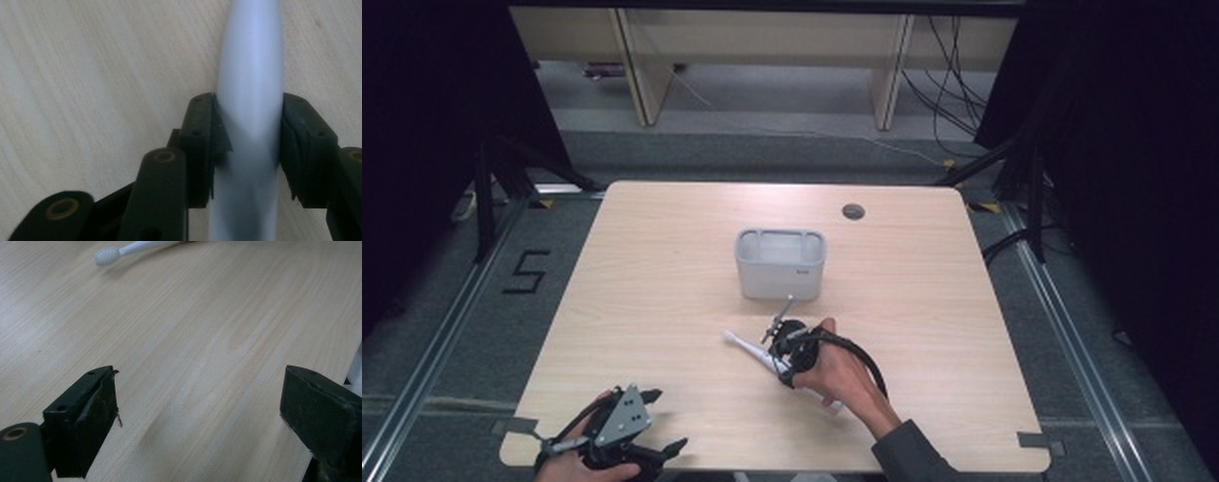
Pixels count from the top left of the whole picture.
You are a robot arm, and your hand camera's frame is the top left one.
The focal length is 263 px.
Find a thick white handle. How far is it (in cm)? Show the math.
Location: (250, 54)
Edge pixels: (217, 95), (282, 98)
Size in pixels = √((282 - 217)² + (98 - 95)²) = 65 px
Physical size ≈ 2.2 cm
Distance = focal length × physical size / size in pixels = 263 × 2.2 / 65 = 8.9 cm
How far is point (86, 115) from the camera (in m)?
0.12
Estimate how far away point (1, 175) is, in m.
0.12
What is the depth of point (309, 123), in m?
0.08
